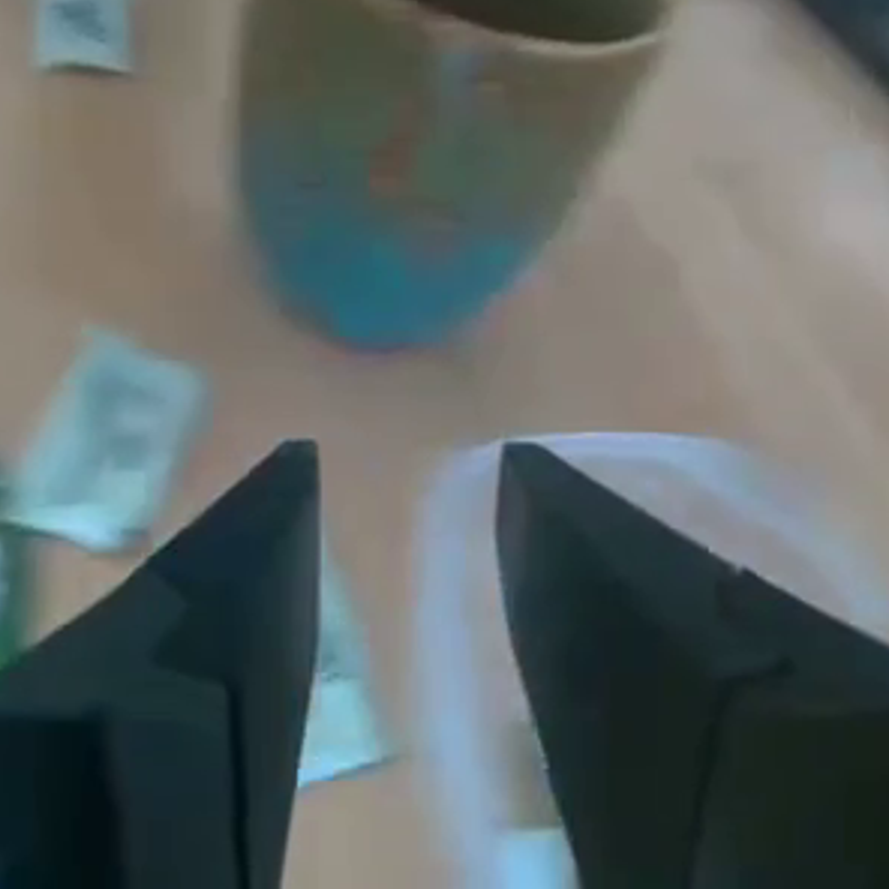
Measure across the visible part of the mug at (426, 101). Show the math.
Real span ≈ 8.4 cm
Edge pixels: (242, 59), (605, 143)
Apparent span = √((605 − 242)² + (143 − 59)²) = 373 px
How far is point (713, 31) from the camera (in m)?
0.495
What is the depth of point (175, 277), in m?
0.288
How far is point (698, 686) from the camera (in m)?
0.063
